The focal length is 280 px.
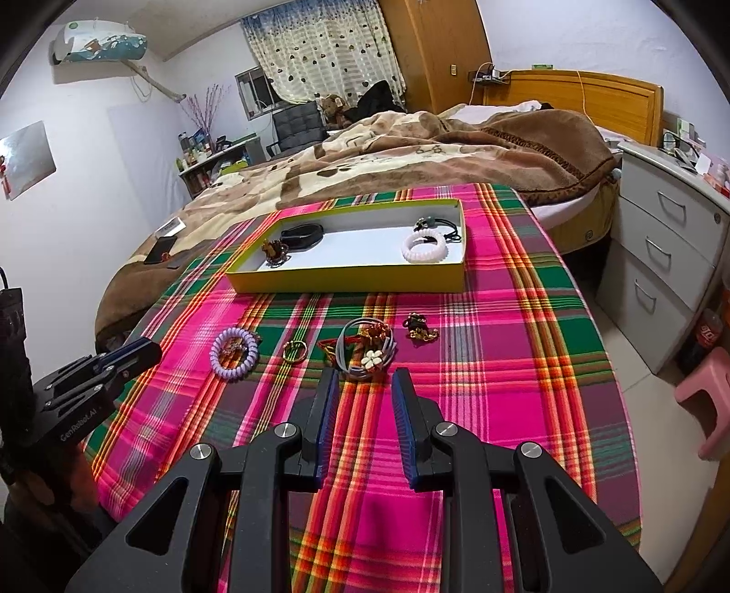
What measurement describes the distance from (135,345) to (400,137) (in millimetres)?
1211

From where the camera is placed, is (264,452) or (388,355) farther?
(388,355)

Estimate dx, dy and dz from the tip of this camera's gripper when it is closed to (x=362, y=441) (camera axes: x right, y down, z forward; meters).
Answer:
(-0.001, 0.052, 0.039)

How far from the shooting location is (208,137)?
6.946ft

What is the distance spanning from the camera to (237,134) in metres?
2.228

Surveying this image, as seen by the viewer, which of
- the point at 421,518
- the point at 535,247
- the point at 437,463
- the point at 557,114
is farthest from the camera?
the point at 557,114

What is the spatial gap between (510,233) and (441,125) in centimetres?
124.9

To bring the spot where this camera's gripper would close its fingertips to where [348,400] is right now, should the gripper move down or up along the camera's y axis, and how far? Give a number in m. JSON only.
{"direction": "down", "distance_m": 0.032}

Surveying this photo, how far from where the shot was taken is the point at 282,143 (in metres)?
2.261

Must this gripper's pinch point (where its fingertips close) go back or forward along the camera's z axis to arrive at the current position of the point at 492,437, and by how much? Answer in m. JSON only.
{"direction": "forward", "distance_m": 0.019}

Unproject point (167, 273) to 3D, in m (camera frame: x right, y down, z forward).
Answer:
(-0.528, -0.086, 0.621)

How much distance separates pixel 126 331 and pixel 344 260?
0.745 m

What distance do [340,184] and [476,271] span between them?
0.643 meters

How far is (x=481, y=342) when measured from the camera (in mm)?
205

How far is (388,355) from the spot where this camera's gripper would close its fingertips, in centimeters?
8.7

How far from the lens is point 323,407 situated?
87 millimetres

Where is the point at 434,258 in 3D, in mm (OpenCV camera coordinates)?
(77, -50, 293)

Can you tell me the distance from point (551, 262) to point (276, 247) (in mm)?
350

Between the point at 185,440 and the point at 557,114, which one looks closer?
the point at 185,440

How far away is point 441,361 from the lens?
0.665 feet

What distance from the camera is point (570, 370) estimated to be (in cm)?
16.2

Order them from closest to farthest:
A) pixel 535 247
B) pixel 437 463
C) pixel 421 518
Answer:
pixel 437 463, pixel 421 518, pixel 535 247

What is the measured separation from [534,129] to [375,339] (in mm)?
946

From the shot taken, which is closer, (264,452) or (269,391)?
(264,452)

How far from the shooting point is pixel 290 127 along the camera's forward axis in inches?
86.23

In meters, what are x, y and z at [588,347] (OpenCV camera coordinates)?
(0.179, 0.033, 0.169)

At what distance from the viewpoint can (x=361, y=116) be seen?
206.1 cm
